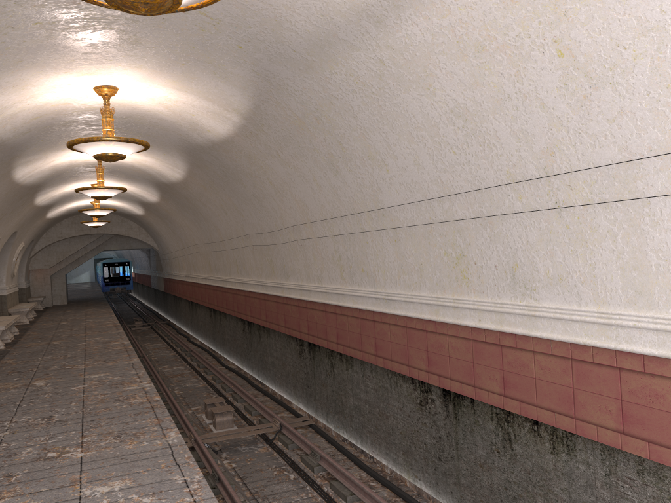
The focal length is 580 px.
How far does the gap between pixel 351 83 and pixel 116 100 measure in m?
4.26

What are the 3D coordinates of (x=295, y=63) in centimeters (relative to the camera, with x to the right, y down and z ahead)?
(-39, -180, 559)

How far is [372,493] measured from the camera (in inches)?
238

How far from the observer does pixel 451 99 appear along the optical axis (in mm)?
4516

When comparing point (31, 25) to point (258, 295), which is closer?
point (31, 25)

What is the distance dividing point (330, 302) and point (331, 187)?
186cm

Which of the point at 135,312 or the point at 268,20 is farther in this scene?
the point at 135,312

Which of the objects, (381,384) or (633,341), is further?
(381,384)

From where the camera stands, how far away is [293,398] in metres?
10.6

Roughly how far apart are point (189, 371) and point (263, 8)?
11790 mm

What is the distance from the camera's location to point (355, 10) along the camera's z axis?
14.4ft

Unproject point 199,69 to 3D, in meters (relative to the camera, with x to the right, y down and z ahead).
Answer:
(-1.53, -2.05, 6.54)

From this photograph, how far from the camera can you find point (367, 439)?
7.77 metres

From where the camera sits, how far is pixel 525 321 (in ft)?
15.3

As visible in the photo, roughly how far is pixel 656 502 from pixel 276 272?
25.3 ft

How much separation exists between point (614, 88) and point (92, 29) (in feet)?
15.3

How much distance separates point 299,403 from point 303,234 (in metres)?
3.26

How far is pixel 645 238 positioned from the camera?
357cm

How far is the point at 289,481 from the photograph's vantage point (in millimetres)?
7366

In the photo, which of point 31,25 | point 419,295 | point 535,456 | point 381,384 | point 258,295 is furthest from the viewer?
point 258,295

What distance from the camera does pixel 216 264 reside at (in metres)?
15.6

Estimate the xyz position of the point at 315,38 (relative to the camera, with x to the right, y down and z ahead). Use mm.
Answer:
(-172, -1838, 5007)

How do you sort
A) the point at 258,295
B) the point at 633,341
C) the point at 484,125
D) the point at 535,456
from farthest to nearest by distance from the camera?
the point at 258,295 → the point at 535,456 → the point at 484,125 → the point at 633,341
